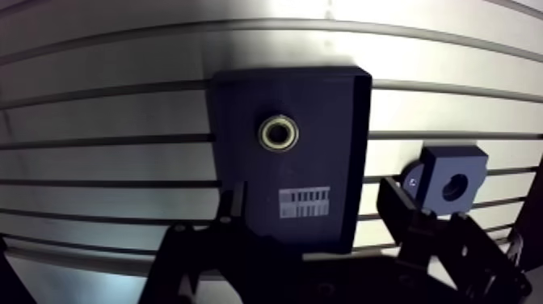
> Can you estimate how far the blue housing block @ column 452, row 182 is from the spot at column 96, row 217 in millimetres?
414 millimeters.
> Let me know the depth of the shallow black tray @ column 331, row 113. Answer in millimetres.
264 millimeters.
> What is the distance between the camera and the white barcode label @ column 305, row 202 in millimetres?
306 millimeters.
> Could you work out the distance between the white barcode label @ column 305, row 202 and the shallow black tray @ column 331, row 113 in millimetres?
95 millimeters.
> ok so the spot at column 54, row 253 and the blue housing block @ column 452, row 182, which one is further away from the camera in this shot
The spot at column 54, row 253.
